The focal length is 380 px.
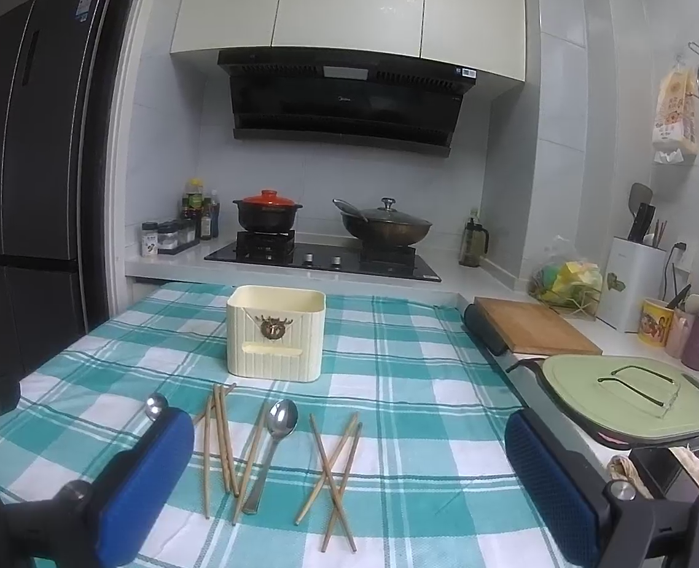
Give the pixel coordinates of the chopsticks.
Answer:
(336, 497)

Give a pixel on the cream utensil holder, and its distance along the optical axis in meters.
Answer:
[274, 337], 0.596 meters

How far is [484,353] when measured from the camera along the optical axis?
0.817m

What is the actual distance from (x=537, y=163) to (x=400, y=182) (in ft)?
2.105

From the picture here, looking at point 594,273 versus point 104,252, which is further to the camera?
point 104,252

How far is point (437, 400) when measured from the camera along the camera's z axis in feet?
1.963

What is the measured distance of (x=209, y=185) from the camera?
5.154 ft

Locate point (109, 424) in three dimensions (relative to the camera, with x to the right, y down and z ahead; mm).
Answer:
(-335, 192, 421)

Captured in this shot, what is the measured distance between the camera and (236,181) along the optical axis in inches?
61.87

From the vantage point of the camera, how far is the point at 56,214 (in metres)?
0.959

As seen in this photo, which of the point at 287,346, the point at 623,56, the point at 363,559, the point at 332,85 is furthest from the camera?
the point at 332,85

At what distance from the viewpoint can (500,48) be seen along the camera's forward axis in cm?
106.7

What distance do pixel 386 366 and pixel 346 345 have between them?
0.383 ft

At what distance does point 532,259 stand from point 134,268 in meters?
1.280

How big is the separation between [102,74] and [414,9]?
1.042 m

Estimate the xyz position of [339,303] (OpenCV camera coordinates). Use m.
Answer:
(-0.026, 0.054, 1.027)

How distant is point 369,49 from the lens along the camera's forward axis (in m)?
1.085

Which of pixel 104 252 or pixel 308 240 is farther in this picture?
pixel 308 240

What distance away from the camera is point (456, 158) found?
154.2 cm
